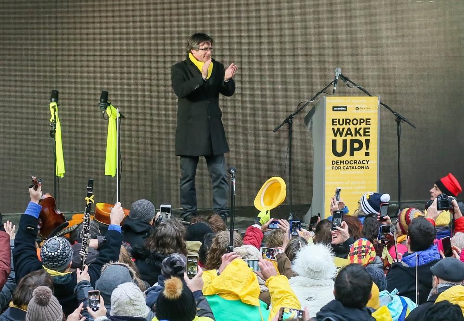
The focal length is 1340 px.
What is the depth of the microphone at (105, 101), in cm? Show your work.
Edge pixels: (105, 90), (103, 112)
Physical size across the view ≈ 21.8 cm
Apparent size = √((105 - 103)² + (112 - 90)²) = 22 px
Distance from the camera = focal length · physical size / apparent size = 1340 · 21.8 / 22 = 1327.8 cm
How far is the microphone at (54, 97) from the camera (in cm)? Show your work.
Edge pixels: (55, 89), (54, 102)
Physical size across the view ≈ 12.9 cm
Apparent size = √((55 - 54)² + (102 - 89)²) = 13 px
Distance from the camera = focal length · physical size / apparent size = 1340 · 12.9 / 13 = 1329.7 cm
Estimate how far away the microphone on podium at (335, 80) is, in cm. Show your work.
Edge pixels: (337, 67), (334, 93)
Physical size across the view ≈ 26.3 cm
Apparent size = √((337 - 334)² + (93 - 67)²) = 26 px
Distance from the camera = focal length · physical size / apparent size = 1340 · 26.3 / 26 = 1355.5 cm
